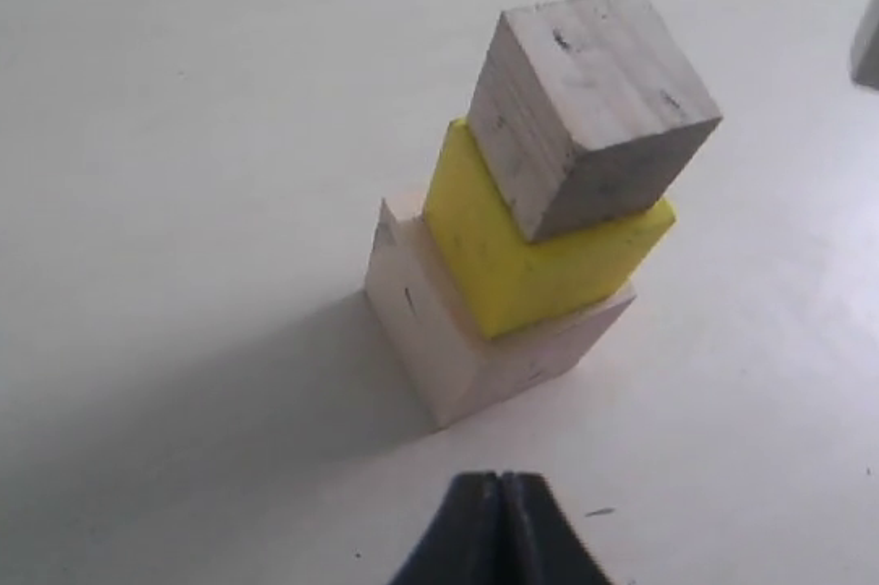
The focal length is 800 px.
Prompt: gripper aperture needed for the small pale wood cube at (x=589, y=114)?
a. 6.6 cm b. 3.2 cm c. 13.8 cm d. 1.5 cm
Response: a.

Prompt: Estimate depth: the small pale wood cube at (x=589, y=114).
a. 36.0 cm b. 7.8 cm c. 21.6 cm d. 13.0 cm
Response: c.

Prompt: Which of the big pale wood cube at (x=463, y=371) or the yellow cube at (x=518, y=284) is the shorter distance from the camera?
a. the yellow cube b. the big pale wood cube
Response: a.

